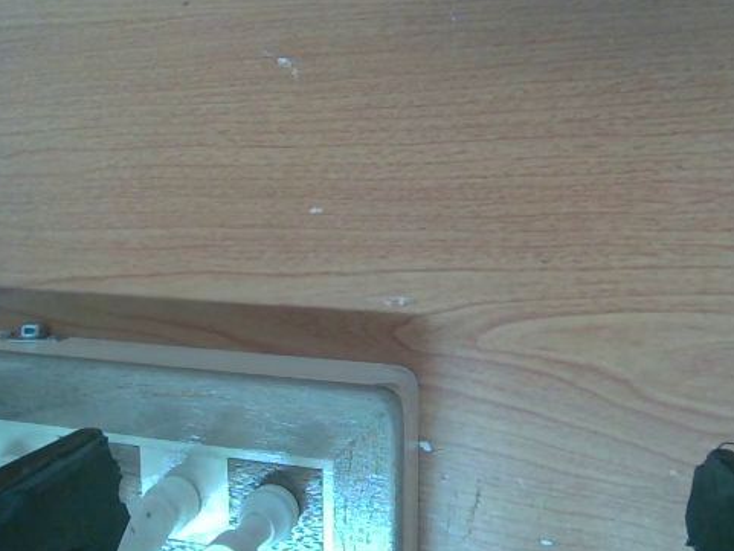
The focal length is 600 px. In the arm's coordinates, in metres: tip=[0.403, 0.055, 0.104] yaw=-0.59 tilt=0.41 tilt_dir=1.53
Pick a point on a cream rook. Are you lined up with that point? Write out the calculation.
Cream rook: pixel (249, 539)
Spot straight below the gripper: (475, 343)
Error right in the image: about -0.053 m
Error up in the image: about -0.045 m
Image right, in the arm's axes = (cos(yaw), sin(yaw)) = (cos(-0.59), sin(-0.59)) = (0.831, -0.556)
Image up, in the arm's axes = (-sin(yaw), cos(yaw)) = (0.556, 0.831)
Move = error right * image right + error up * image up = -0.053 * (0.831, -0.556) + (-0.045) * (0.556, 0.831) = (-0.069, -0.008) m
Target = tip + move = (0.403, 0.055) + (-0.069, -0.008) = (0.334, 0.047) m
Length of the move = sqrt((-0.069)^2 + (-0.008)^2) = 0.069 m
Lined up (within 0.02 m)? 0.069 >= 0.02, so no
